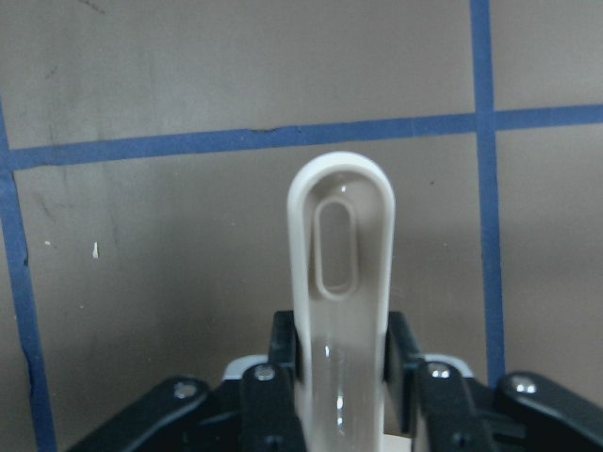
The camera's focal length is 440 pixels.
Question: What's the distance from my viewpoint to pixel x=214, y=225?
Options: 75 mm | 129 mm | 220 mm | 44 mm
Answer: 220 mm

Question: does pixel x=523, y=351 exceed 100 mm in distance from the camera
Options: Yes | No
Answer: Yes

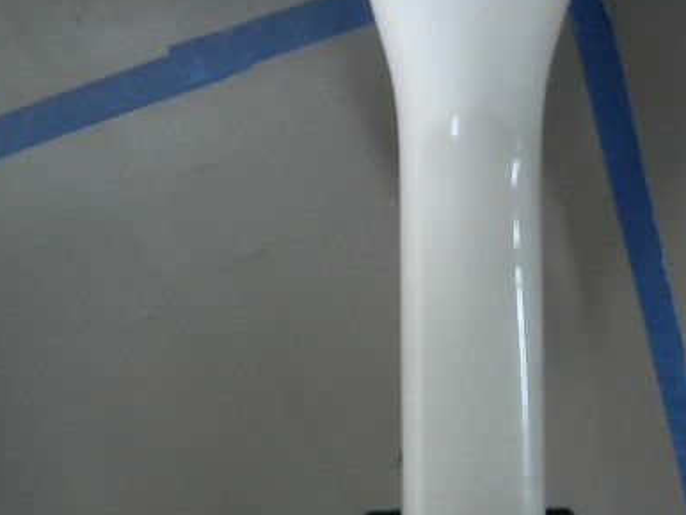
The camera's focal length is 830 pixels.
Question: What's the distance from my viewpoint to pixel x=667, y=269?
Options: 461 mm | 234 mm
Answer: 234 mm

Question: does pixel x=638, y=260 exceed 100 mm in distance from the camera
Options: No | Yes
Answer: Yes

